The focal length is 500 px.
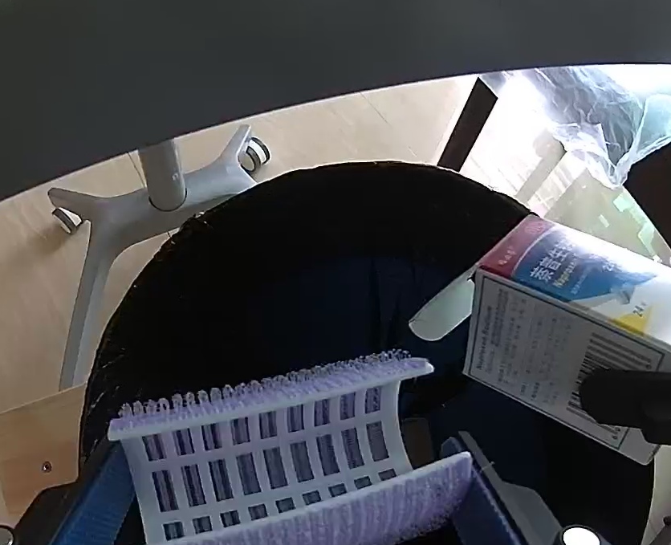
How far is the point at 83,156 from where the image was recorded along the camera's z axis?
0.209ft

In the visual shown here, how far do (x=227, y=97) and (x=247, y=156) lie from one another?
964 mm

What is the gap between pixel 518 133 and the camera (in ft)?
4.096

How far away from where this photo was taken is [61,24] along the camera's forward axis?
45 mm

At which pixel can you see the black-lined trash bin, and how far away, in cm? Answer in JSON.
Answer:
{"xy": [290, 294], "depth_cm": 21.6}

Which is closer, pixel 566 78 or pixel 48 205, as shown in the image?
pixel 566 78

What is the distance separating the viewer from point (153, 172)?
66.6 cm

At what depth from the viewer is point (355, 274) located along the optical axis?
221mm

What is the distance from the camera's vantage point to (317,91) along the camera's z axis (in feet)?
0.252

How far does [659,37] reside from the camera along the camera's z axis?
4.03 inches

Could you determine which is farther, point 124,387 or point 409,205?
point 409,205

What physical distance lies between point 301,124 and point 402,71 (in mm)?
1077

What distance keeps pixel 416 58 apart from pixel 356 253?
14.1cm

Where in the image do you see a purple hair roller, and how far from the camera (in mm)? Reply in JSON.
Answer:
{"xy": [290, 467], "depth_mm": 96}

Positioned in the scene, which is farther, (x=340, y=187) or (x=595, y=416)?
(x=340, y=187)

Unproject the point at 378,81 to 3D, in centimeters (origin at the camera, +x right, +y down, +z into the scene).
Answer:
(0.8, -3.3, 8.1)

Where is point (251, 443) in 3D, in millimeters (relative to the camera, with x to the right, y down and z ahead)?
(-17, 34, 93)

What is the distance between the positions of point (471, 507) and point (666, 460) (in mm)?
1111

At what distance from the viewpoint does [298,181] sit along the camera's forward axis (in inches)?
7.75
